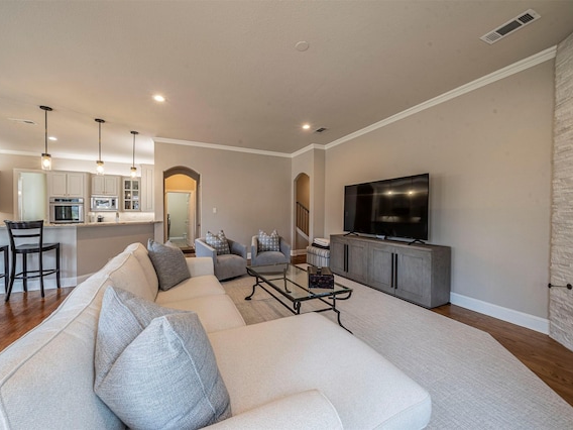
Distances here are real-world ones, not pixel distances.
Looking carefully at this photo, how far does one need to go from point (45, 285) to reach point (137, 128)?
2.98 metres

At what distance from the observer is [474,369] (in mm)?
1985

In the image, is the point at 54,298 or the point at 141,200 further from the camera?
the point at 141,200

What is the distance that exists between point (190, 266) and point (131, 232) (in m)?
2.62

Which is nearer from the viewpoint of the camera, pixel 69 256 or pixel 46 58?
pixel 46 58

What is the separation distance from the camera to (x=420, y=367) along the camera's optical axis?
1.98m

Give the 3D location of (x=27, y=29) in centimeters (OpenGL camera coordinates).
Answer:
(-226, 162, -203)

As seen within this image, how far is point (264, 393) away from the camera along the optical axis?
104 cm

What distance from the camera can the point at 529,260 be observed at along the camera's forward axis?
272cm

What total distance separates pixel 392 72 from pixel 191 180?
6828 millimetres

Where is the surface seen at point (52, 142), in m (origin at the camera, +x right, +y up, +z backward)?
(-5.38, 1.66, -5.38)

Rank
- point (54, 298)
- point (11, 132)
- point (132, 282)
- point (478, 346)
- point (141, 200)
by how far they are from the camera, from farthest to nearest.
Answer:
point (141, 200) → point (11, 132) → point (54, 298) → point (478, 346) → point (132, 282)

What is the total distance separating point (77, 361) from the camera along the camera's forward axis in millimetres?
717

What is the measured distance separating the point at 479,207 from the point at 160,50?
3956 mm

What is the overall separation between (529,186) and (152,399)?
3676mm

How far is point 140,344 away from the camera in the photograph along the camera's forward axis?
0.73m

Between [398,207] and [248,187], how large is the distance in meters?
3.56

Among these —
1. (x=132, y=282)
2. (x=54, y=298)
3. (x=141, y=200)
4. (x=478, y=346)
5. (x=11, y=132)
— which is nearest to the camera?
(x=132, y=282)

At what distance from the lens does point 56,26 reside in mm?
2013

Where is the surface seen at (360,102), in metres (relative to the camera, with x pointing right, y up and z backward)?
(1.06, 1.63, -3.60)

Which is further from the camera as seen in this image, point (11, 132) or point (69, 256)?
point (11, 132)

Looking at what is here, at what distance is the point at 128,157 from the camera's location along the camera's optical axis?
6.83 m

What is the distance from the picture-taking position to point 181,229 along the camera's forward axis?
29.1 ft
